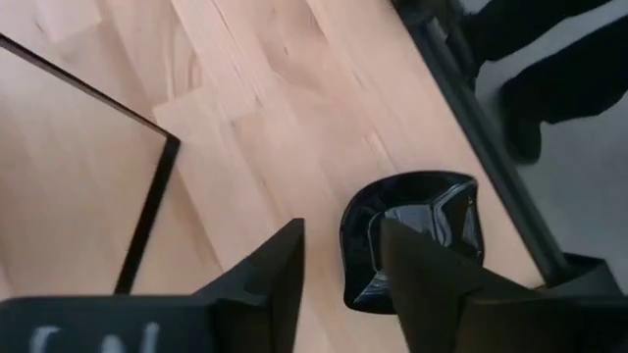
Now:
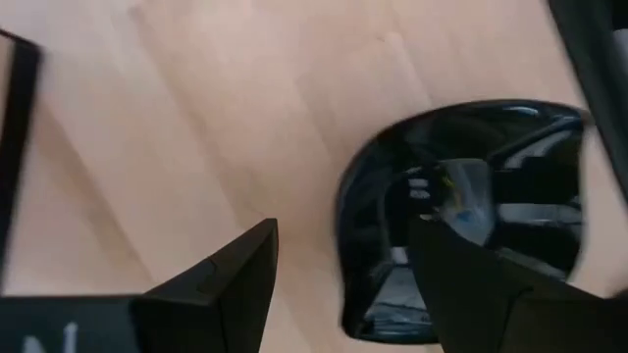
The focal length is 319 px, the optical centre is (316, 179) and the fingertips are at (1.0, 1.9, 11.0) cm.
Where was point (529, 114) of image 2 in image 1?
[451, 179]
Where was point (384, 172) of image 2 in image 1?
[367, 209]
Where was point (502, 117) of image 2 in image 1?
[437, 179]
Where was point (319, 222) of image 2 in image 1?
[332, 244]
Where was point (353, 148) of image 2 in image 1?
[350, 197]
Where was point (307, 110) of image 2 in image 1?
[324, 176]
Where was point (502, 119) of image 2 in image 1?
[437, 180]
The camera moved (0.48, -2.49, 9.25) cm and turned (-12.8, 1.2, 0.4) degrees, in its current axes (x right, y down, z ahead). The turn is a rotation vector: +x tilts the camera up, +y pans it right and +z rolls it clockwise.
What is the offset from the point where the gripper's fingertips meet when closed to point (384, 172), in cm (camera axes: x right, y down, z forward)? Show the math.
Match in image 1: (367, 209)
Lens distortion: small
Corrected for the turn = (367, 209) rotated by (12.8, -1.2, -0.4) degrees = (360, 137)
Shift in y = 137 - 172 = -35 px
Pixels from centre = 137 - 179 = -42 px
Depth = (focal length · move down - pixels from centre · move ahead) / shift = (319 · (-2.49) - (-42) · 9.25) / (-35) = (-794.31 - (-388.5)) / (-35) = -405.81 / (-35) = 11.6 cm
Right of the camera = (x - centre x) · depth / focal length = (384 - 316) · 11.6 / 319 = 2.5 cm
Down from the camera = (y - centre y) · depth / focal length = (172 - 179) · 11.6 / 319 = -0.3 cm
From the fingertips = (right, down, depth) - fingertips = (2.5, -0.3, 11.6) - (1.0, 1.9, 11.0) = (1.5, -2.2, 0.6) cm
Is that point where the fingertips would close? no
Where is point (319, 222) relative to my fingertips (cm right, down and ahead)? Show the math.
Match in image 1: (332, 244)
Lens distortion: small
Corrected for the turn = (332, 244) rotated by (12.8, -1.2, -0.4) degrees = (325, 172)
Shift in y = 172 - 222 = -50 px
Pixels from centre = 172 - 179 = -7 px
Depth = (focal length · move down - pixels from centre · move ahead) / shift = (319 · (-2.49) - (-7) · 9.25) / (-50) = (-794.31 - (-64.75)) / (-50) = -729.56 / (-50) = 14.6 cm
Right of the camera = (x - centre x) · depth / focal length = (319 - 316) · 14.6 / 319 = 0.1 cm
Down from the camera = (y - centre y) · depth / focal length = (222 - 179) · 14.6 / 319 = 2.0 cm
From the fingertips = (right, down, depth) - fingertips = (0.1, 2.0, 14.6) - (1.0, 1.9, 11.0) = (-0.9, 0.1, 3.6) cm
Is that point where the fingertips would close? no
